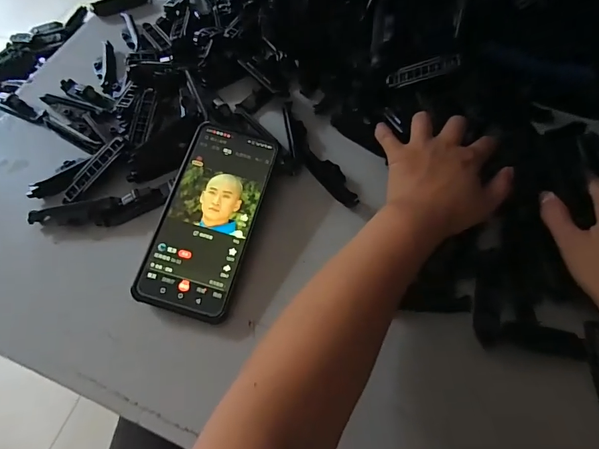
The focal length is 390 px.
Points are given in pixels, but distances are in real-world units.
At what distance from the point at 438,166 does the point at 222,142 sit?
0.192m

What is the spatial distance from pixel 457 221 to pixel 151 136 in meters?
0.288

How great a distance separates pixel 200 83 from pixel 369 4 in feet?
0.672

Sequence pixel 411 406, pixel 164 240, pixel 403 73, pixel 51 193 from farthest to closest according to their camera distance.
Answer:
1. pixel 403 73
2. pixel 51 193
3. pixel 164 240
4. pixel 411 406

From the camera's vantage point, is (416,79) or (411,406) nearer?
(411,406)

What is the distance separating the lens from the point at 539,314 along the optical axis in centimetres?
32.3

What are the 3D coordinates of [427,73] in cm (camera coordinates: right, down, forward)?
(13.0, -15.5, 39.5)

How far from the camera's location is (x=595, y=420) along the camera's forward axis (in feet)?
0.962

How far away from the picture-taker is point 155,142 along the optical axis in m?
0.378

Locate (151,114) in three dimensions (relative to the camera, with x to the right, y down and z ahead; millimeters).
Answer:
(-152, -114, 395)

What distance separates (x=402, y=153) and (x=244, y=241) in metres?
0.160

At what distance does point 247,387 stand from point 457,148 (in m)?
0.262

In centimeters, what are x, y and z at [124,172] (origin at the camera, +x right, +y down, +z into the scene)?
(-16.8, -5.1, 37.3)

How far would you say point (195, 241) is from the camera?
33.3cm

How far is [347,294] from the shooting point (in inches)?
9.15

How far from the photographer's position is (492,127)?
1.333ft

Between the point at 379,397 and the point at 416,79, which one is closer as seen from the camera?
the point at 379,397

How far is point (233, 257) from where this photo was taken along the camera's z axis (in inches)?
13.06

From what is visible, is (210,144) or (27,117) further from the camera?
(27,117)

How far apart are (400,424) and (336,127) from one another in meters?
0.274

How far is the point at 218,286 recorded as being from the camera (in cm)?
32.4

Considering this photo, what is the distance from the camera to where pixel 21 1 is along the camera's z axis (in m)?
1.643

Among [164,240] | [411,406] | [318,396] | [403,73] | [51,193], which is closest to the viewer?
[318,396]
